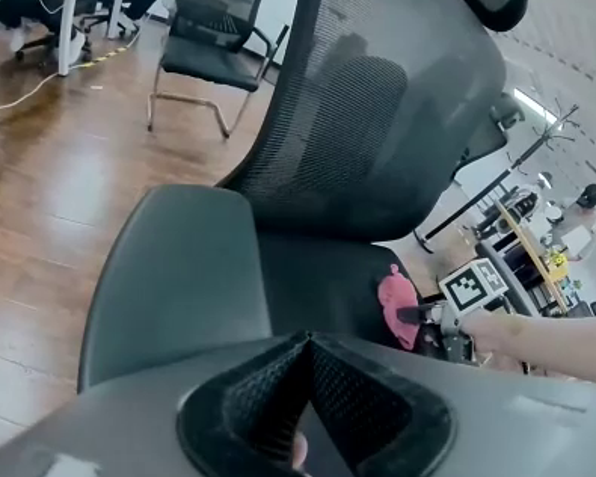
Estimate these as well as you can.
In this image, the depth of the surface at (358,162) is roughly 327 millimeters.
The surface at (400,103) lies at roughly 288 millimeters from the camera.
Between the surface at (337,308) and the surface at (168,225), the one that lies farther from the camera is the surface at (337,308).
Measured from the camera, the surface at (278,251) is 394 millimeters away.
